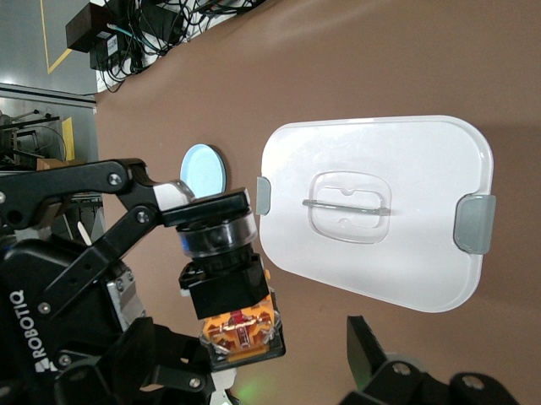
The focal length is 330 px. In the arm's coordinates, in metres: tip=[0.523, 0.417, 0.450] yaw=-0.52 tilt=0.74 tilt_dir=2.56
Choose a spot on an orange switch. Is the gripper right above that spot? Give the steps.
Orange switch: pixel (241, 332)
Going straight down, the gripper lands at: (250, 322)
Gap right in the picture ≈ 0.011 m (measured parallel to the ground, though from here the point appears left of the landing spot)
Gap up in the picture ≈ 0.004 m
Picture right, in the arm's axes = (cos(yaw), sin(yaw)) = (cos(-0.52), sin(-0.52)) = (0.868, -0.497)
Picture up, in the arm's axes = (-sin(yaw), cos(yaw)) = (0.497, 0.868)
Move = gap right * picture right + gap up * picture up = 0.011 * (0.868, -0.497) + 0.004 * (0.497, 0.868) = (0.012, -0.002) m
New position = tip + move = (0.523, 0.417) + (0.012, -0.002) = (0.535, 0.415) m
Length of the move = sqrt(0.012^2 + (-0.002)^2) = 0.012 m
Lined up (within 0.02 m)? 0.012 < 0.02, so yes
